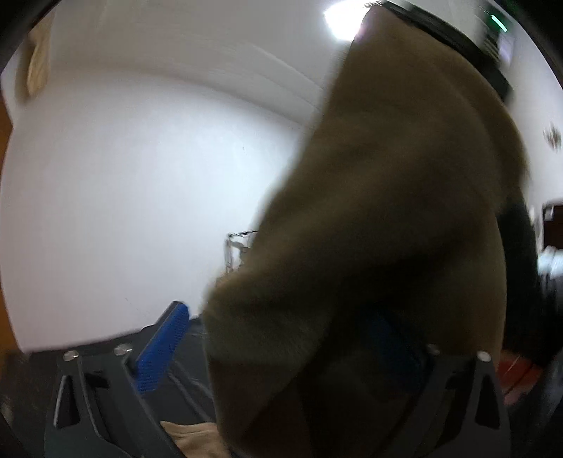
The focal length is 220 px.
camera range to the point at (238, 131): 2.3 meters
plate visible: false
front-most of the point at (319, 102), the point at (179, 147): the point at (179, 147)
